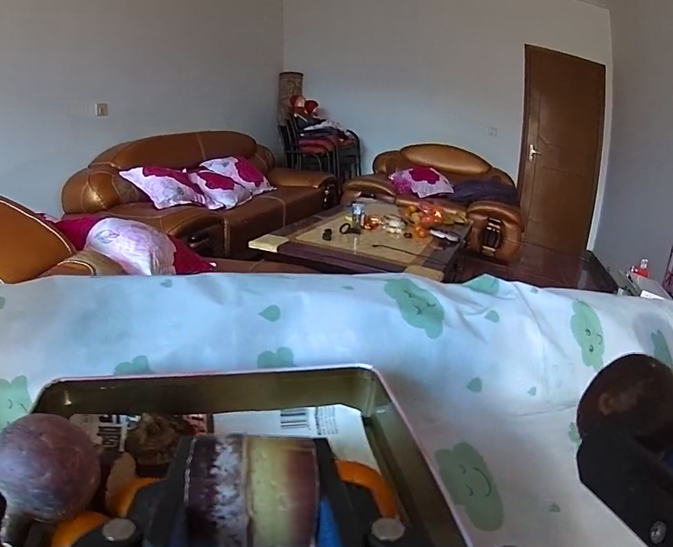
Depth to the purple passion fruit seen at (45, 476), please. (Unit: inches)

4.5

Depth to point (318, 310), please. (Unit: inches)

11.4

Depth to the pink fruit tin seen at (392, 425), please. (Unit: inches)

8.5

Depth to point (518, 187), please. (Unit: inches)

160.8

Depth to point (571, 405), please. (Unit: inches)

12.0

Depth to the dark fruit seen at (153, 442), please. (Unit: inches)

7.6

